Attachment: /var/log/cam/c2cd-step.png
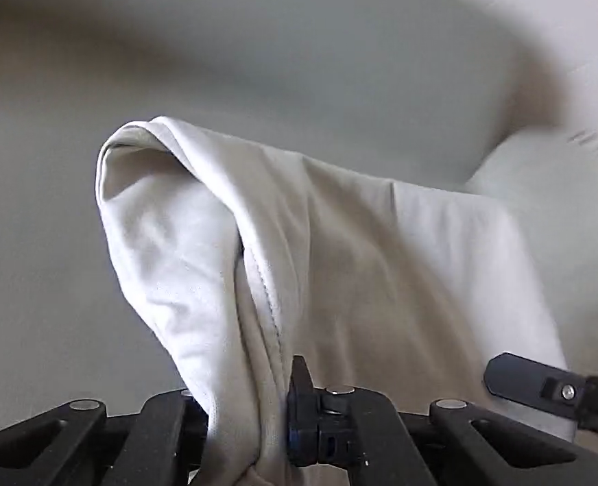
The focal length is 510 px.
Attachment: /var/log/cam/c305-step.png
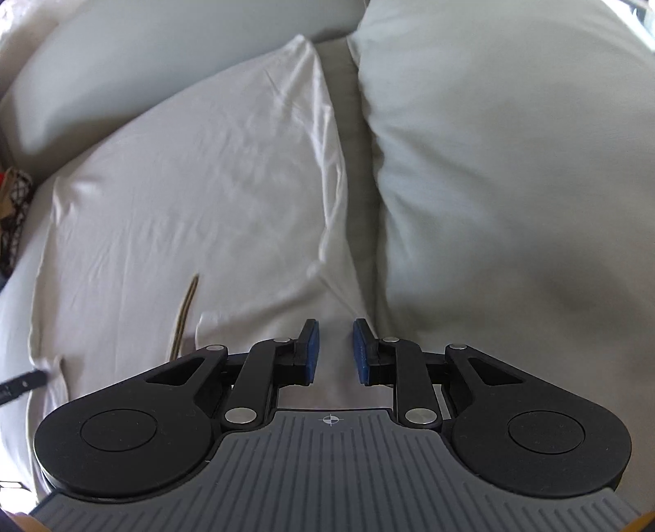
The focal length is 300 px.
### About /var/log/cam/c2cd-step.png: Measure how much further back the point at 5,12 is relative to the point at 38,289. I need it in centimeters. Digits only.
21.8

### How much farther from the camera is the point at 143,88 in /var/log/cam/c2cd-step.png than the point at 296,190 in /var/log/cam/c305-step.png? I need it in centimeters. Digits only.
32.8

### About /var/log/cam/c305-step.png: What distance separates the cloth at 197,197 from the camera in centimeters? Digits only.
18.4

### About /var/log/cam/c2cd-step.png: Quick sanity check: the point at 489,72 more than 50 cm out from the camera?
yes

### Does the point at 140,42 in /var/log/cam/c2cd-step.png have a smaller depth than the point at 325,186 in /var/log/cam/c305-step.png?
no

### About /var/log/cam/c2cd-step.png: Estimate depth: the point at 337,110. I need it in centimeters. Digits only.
61.9

